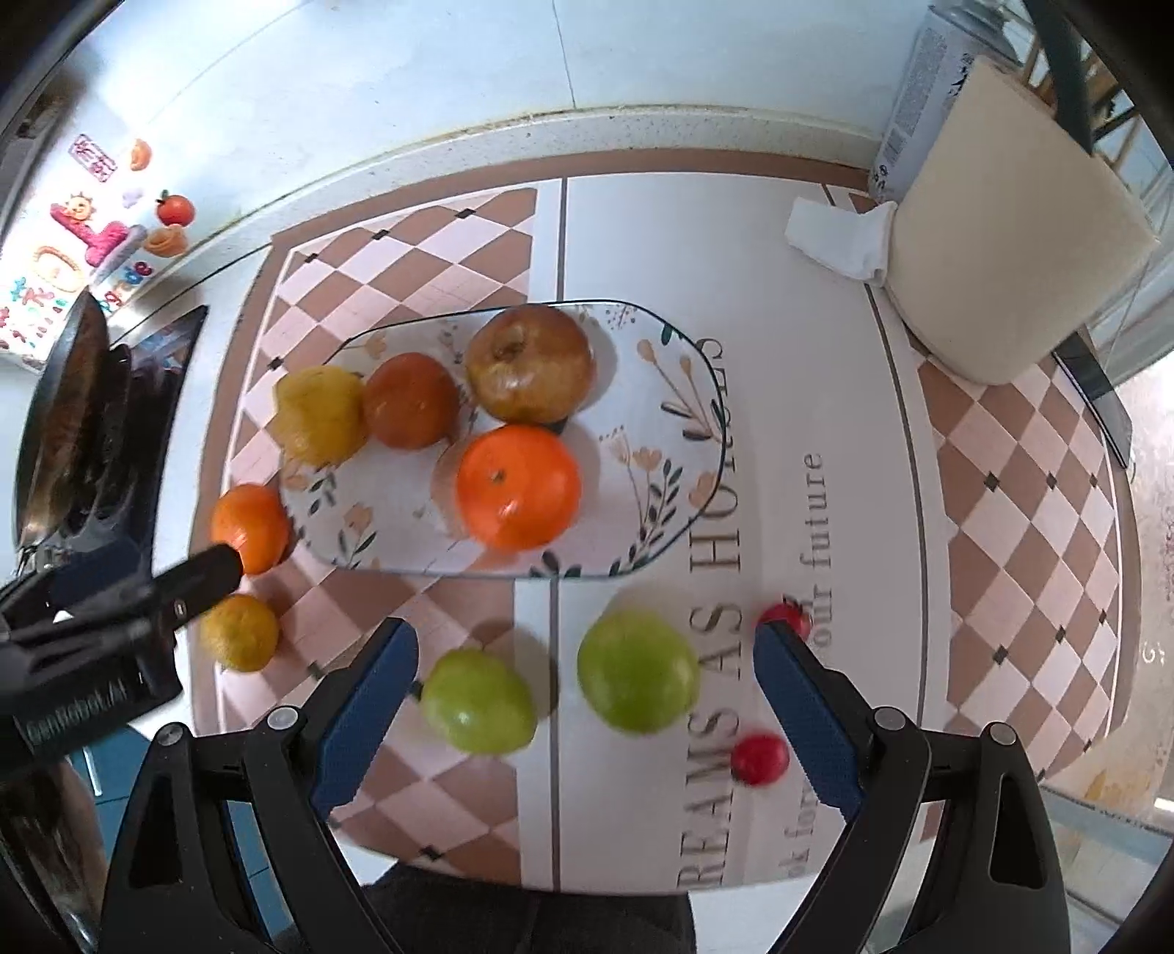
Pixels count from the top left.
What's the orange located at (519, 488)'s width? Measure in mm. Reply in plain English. To fit around the orange located at (519, 488), the fingers should spread 60 mm.
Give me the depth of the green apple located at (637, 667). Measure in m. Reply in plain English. The distance from the camera to the green apple located at (637, 667) is 0.187 m.
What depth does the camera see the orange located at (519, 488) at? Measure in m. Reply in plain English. The orange located at (519, 488) lies at roughly 0.203 m from the camera.
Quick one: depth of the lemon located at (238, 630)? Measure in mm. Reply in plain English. In camera coordinates, the lemon located at (238, 630) has a depth of 219 mm.
